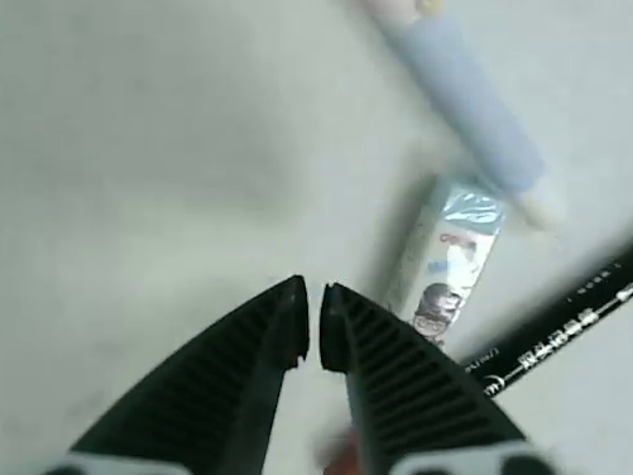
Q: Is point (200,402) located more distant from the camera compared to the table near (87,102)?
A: No
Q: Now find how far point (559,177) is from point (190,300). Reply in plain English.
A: Point (190,300) and point (559,177) sit about 10.9 cm from each other.
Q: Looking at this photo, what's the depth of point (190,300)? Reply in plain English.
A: From where the picture was taken, point (190,300) is about 16.3 cm away.
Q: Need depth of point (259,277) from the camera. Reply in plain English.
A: The depth of point (259,277) is 16.2 cm.
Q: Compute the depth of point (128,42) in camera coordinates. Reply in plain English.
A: Measured from the camera, point (128,42) is 13.9 cm away.
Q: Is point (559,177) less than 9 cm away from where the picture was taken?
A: No
